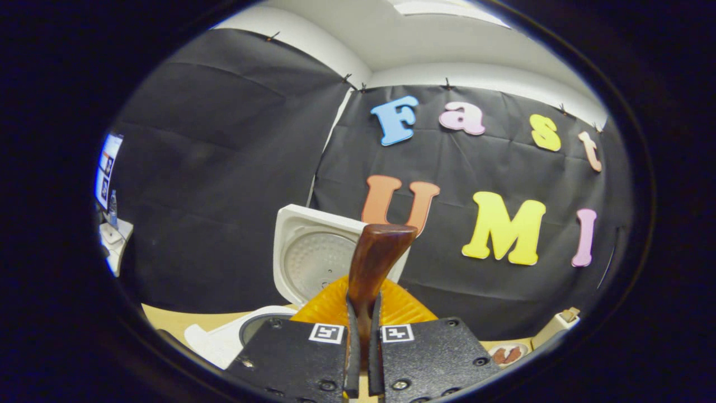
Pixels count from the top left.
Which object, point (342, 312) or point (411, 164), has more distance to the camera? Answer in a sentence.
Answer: Depth comparison of point (342, 312) and point (411, 164): the farther is point (411, 164).
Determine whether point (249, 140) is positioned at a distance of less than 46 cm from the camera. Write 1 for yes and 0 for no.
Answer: 0
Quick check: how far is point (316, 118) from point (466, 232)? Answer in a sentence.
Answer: The segment joining point (316, 118) and point (466, 232) has a length of 105.0 cm.
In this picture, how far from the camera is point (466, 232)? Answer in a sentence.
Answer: The scene depth at point (466, 232) is 64.9 cm.
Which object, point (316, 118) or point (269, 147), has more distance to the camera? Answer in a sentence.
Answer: Ranking point (316, 118) and point (269, 147) by depth, the farther comes out as point (316, 118).
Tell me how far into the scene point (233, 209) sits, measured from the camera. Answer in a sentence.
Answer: Point (233, 209) sits 67.7 cm from the camera.
